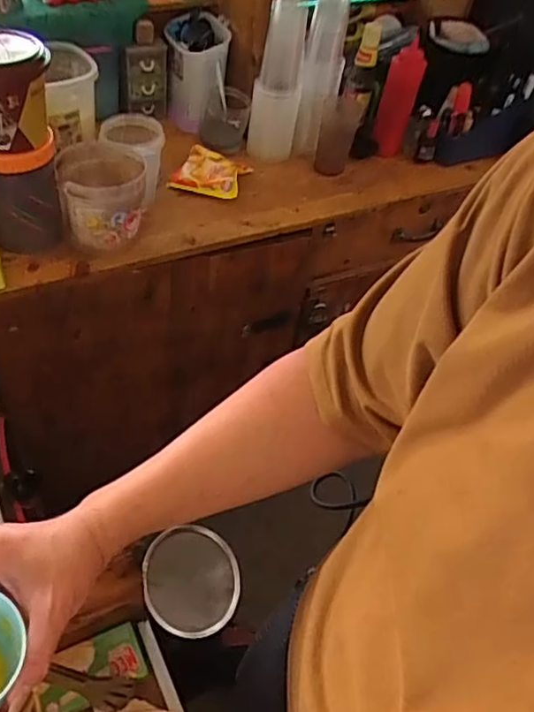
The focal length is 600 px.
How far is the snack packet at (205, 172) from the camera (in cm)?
116.4
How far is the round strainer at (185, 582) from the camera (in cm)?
69.1
